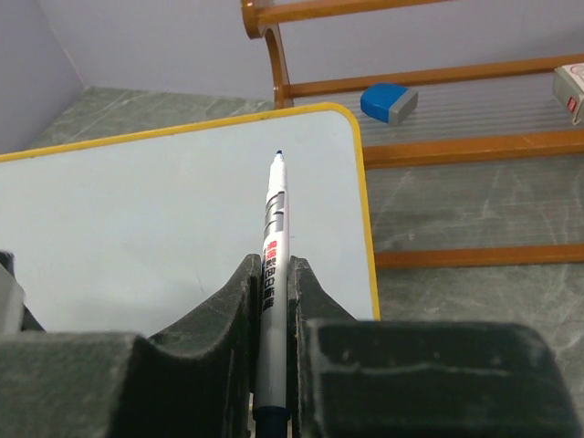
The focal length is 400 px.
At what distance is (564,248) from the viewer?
449 mm

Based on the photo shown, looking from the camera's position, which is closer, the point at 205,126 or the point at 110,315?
the point at 205,126

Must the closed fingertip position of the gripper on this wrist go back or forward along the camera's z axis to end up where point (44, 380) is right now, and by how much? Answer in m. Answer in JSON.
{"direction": "back", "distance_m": 0.116}

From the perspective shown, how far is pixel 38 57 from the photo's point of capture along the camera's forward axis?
814mm

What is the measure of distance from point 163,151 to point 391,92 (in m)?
0.247

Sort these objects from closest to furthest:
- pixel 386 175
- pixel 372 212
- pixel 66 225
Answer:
pixel 66 225
pixel 372 212
pixel 386 175

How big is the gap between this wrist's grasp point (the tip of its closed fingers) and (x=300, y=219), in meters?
0.193

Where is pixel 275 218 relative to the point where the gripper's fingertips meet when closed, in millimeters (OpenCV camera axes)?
(-2, -18, 11)

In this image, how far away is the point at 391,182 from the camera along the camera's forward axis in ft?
1.890

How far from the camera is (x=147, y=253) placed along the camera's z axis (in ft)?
1.159

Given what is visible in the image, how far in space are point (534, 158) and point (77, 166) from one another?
0.574m

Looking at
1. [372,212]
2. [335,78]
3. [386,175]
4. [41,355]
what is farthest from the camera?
[335,78]

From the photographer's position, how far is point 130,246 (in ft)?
1.155

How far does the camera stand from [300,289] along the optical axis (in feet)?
0.361

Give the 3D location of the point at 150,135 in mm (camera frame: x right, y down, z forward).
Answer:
(-118, -69, 329)

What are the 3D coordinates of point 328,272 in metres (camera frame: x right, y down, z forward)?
(0.033, 0.048, 0.353)

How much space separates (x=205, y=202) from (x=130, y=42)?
23.76 inches

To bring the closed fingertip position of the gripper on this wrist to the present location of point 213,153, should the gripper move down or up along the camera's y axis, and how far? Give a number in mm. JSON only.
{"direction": "up", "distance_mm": 72}

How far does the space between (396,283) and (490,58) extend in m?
0.358

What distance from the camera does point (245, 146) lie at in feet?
1.071

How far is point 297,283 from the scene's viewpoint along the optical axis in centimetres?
11.5

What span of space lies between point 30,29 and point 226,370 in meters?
0.972

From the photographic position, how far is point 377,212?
0.547m

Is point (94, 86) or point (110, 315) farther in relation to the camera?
point (94, 86)

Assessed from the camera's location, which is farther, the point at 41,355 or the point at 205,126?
the point at 205,126

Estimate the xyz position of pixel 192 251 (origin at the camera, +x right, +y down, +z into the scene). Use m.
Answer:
(-0.088, 0.029, 0.352)

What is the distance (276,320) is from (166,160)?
0.252 meters
